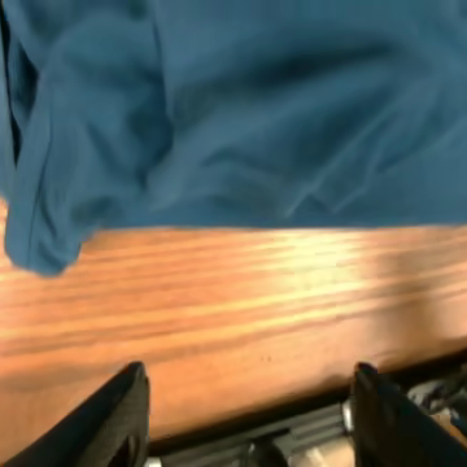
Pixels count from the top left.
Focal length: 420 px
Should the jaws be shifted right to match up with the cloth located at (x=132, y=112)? No.
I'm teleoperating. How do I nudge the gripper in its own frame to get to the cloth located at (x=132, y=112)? Left by 6.0 centimetres, up by 3.5 centimetres, forward by 14.4 centimetres.
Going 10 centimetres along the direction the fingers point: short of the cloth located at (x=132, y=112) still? Yes.
